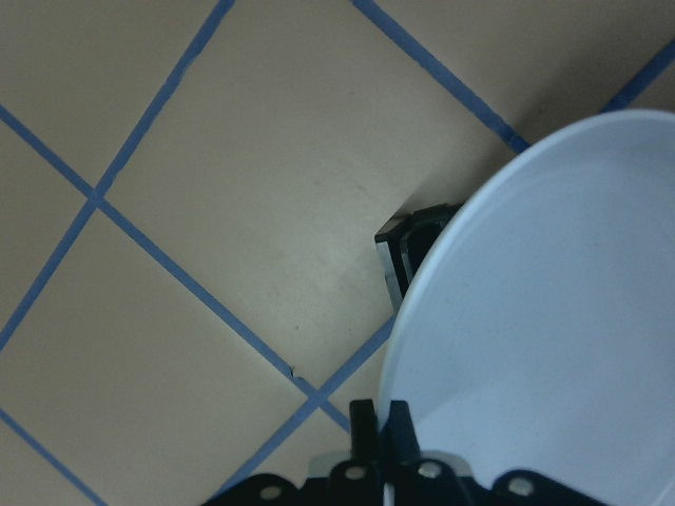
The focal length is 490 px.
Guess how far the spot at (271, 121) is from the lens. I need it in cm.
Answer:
34.4
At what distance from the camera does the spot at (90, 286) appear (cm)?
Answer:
40.3
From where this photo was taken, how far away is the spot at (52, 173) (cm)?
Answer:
38.8
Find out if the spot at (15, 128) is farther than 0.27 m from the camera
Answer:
yes
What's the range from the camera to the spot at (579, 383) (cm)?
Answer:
21.0
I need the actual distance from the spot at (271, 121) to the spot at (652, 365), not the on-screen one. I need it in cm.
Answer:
26.7
